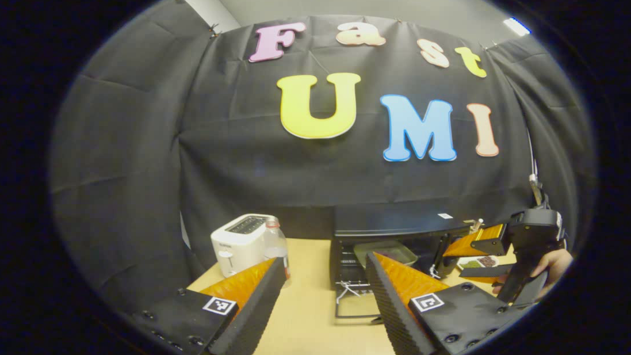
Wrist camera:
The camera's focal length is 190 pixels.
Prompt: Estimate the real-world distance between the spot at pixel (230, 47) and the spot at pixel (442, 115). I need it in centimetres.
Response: 119.7 centimetres

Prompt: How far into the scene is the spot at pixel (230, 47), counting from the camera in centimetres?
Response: 71.6 centimetres

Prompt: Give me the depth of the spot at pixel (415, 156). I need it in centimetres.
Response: 68.7 centimetres

